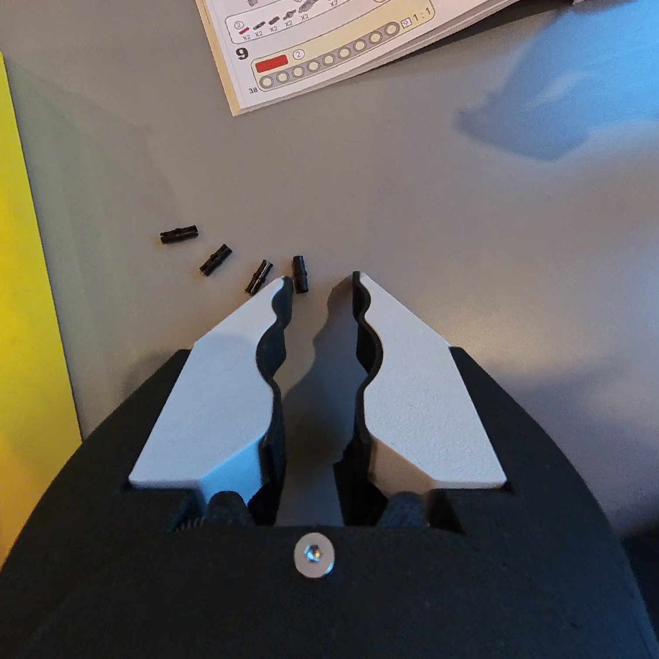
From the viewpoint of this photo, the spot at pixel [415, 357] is 9.2 centimetres away.
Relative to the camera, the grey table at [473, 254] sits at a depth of 15.5 centimetres.
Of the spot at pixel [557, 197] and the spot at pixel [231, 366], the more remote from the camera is the spot at pixel [557, 197].
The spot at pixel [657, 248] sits 15.3 centimetres from the camera.
